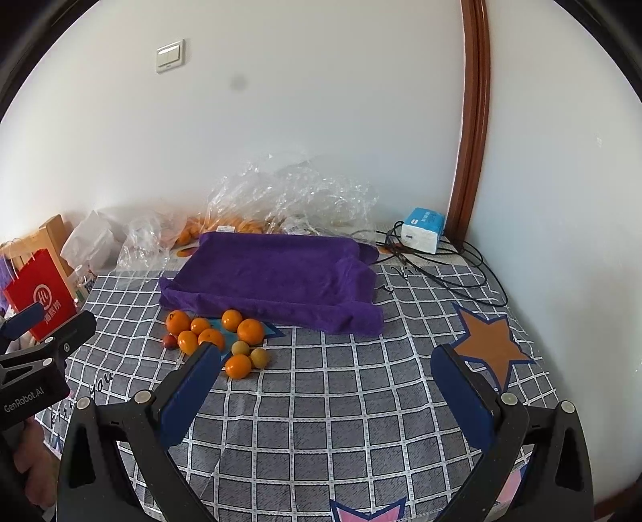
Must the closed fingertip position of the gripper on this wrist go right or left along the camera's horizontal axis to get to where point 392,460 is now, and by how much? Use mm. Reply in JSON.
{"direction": "right", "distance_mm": 73}

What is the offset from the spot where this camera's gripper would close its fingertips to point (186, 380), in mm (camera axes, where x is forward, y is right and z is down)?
(-53, -53, 4)

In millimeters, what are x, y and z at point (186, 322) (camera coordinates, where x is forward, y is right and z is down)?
(341, -219, 76)

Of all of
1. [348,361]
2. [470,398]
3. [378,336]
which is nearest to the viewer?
[470,398]

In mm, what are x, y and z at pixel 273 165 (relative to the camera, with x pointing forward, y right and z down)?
(581, -133, -276)

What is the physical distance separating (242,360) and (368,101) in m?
0.617

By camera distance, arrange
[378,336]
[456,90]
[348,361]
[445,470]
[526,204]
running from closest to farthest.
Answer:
[445,470] → [348,361] → [378,336] → [526,204] → [456,90]

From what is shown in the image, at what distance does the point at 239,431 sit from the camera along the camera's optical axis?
0.233 meters

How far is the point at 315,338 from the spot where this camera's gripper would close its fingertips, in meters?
0.235

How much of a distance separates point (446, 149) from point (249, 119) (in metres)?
0.533

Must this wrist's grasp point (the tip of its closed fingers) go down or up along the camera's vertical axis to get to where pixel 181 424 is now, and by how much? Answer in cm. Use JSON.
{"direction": "down", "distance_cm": 1.7}

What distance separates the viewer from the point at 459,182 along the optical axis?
23.51 inches

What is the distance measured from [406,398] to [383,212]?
52.1 cm

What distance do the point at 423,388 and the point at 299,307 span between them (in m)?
0.207

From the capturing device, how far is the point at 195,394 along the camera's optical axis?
0.080 metres

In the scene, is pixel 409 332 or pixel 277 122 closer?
pixel 409 332

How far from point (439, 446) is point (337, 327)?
0.721ft

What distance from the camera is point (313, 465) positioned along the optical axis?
0.209m

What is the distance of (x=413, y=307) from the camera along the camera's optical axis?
402 mm

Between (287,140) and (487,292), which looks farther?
(287,140)

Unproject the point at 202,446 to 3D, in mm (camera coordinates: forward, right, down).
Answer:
(209, -143, 201)

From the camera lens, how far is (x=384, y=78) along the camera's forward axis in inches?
18.21

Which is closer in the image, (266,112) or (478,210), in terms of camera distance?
(266,112)

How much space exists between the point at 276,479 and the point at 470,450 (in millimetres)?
226

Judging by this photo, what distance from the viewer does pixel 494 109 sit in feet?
1.361

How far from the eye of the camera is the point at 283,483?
0.190m

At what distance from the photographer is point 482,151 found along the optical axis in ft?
1.658
